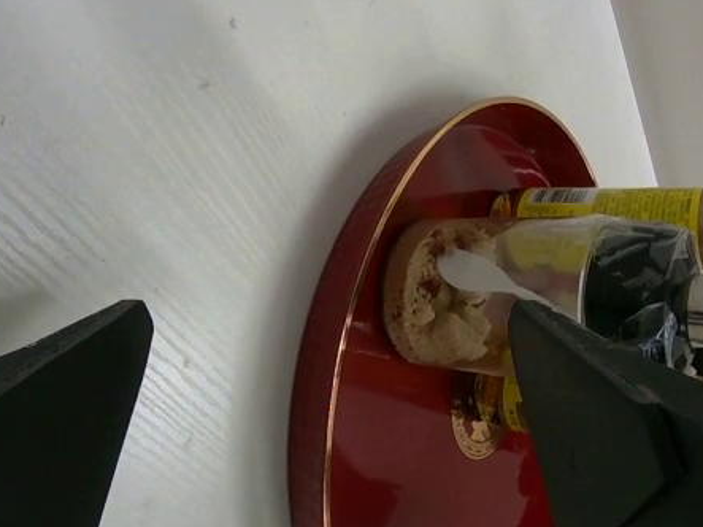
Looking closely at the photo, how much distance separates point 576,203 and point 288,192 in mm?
154

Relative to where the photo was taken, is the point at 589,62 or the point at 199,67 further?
the point at 589,62

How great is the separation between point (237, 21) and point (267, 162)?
47mm

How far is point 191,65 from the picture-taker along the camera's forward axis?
0.188 m

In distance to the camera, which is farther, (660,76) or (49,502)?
(660,76)

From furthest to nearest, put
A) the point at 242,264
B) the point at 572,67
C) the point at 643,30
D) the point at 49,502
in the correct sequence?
1. the point at 643,30
2. the point at 572,67
3. the point at 242,264
4. the point at 49,502

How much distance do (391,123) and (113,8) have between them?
12.9 centimetres

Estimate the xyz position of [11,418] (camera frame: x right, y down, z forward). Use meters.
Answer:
(-0.051, 0.023, 0.093)

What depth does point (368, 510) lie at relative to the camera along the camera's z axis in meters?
0.256

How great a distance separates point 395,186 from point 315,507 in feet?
0.380

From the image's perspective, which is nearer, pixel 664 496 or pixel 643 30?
pixel 664 496

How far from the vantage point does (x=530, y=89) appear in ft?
1.217

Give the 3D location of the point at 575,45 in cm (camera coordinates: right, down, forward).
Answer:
(15.5, -15.1, 42.3)

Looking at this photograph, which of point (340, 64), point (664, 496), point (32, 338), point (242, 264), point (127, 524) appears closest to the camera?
point (664, 496)

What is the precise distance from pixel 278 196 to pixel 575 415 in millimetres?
136

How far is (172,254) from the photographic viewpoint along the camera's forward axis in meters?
0.185

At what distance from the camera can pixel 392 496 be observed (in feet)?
0.884

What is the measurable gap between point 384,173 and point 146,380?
12.3 centimetres

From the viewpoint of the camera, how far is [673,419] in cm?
7.7

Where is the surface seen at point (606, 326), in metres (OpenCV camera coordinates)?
(0.083, 0.020, 0.202)

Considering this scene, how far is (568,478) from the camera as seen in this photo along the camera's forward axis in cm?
11.3

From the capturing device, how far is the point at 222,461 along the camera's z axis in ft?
0.665

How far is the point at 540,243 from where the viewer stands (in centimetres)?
23.0
